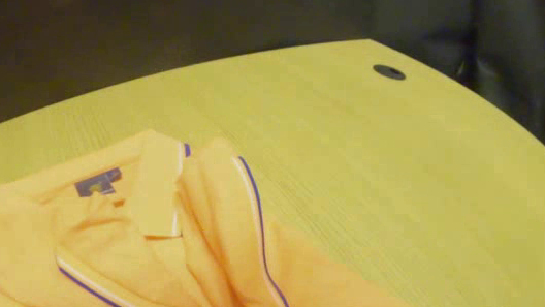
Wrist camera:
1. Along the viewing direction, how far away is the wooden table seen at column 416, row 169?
0.327m
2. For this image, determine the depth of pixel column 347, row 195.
0.280m
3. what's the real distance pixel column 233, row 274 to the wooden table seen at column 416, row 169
0.241m
